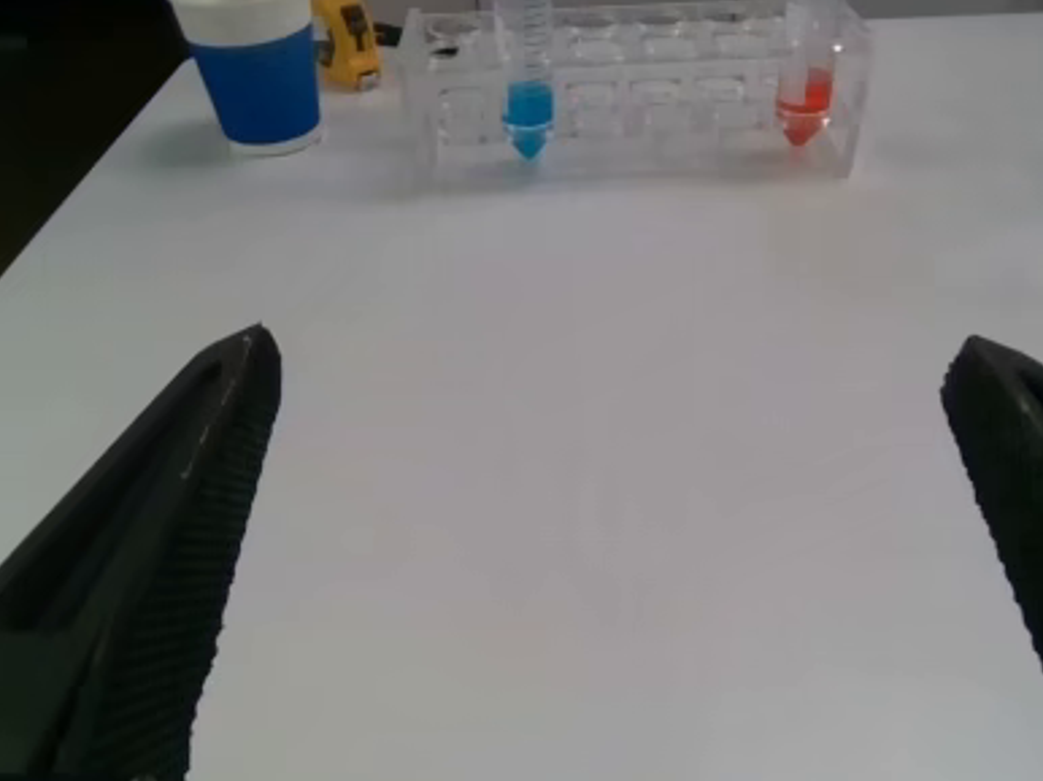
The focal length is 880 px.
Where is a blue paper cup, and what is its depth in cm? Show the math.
Position in the image: (241, 4)
Opposite edges: (198, 63), (311, 54)
Apparent size = √((311 − 198)² + (63 − 54)²) = 113 px
True size ≈ 6.2 cm
Distance from the camera = focal length × true size / apparent size = 880 × 6.2 / 113 = 48.3 cm
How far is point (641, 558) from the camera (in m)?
0.282
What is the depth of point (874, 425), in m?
0.324
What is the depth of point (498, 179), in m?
0.478
